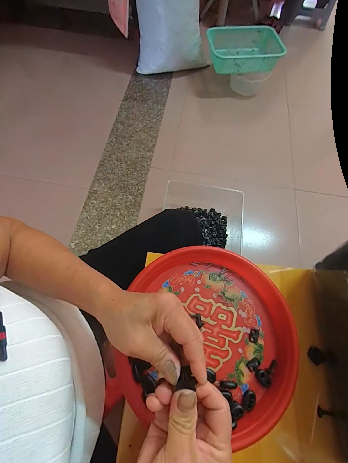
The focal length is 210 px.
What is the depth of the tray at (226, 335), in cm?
29.5
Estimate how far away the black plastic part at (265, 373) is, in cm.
28.8
